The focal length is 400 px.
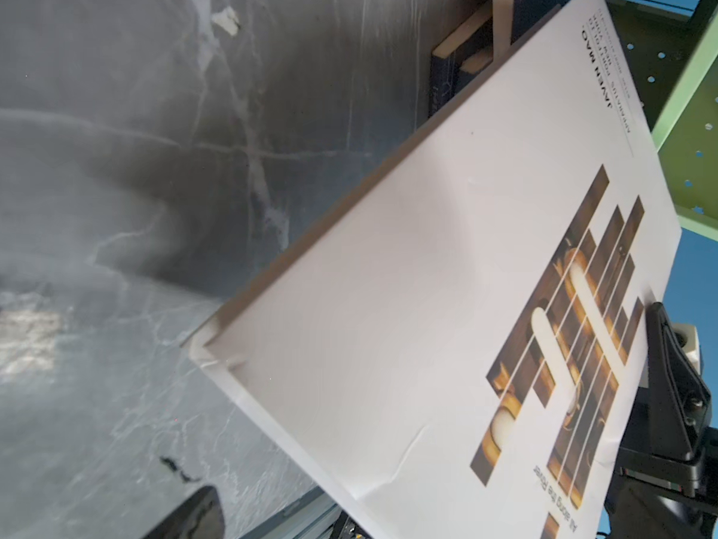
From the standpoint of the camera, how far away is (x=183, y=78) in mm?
107

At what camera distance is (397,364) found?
0.110m

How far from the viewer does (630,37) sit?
1.185 ft

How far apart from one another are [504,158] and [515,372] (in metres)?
0.074

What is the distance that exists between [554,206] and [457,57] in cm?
9.4

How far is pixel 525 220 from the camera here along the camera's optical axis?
0.149 meters

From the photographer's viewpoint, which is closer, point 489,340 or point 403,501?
point 403,501

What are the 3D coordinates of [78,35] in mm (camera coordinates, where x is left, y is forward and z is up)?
(52, 87, 42)

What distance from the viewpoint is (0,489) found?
112 mm

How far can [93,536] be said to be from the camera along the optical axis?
0.144 meters

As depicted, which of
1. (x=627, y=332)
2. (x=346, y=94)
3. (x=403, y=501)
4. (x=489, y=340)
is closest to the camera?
(x=403, y=501)

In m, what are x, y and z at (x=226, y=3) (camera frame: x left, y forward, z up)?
(0.031, 0.108, 0.061)

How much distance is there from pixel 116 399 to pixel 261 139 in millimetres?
84

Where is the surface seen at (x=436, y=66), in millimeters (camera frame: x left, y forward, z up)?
(-41, 203, 97)

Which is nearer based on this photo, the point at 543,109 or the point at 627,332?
the point at 543,109

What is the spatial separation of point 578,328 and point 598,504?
0.251 feet

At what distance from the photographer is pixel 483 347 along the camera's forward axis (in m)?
0.131

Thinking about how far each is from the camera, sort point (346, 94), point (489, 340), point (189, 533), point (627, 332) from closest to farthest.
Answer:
1. point (189, 533)
2. point (489, 340)
3. point (346, 94)
4. point (627, 332)

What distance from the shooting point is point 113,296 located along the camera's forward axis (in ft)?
0.378

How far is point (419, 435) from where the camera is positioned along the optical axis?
0.113m

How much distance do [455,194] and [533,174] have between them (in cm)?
4.8

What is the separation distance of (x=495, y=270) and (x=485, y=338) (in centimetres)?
2.3
